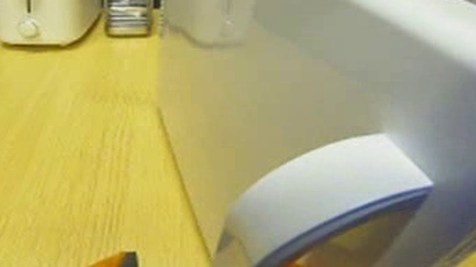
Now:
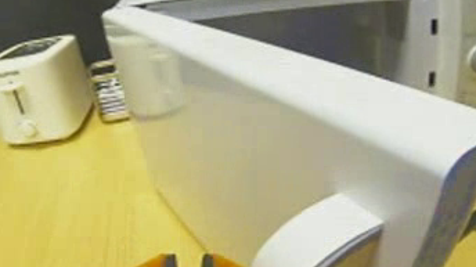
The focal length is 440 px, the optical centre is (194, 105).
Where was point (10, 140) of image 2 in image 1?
[6, 38]
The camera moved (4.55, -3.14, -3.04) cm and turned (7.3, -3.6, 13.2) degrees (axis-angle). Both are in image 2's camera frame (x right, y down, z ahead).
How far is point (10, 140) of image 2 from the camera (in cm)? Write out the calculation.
Same point in image 1: (6, 38)
Lens distortion: too large to triangulate
Estimated depth ≈ 65.5 cm
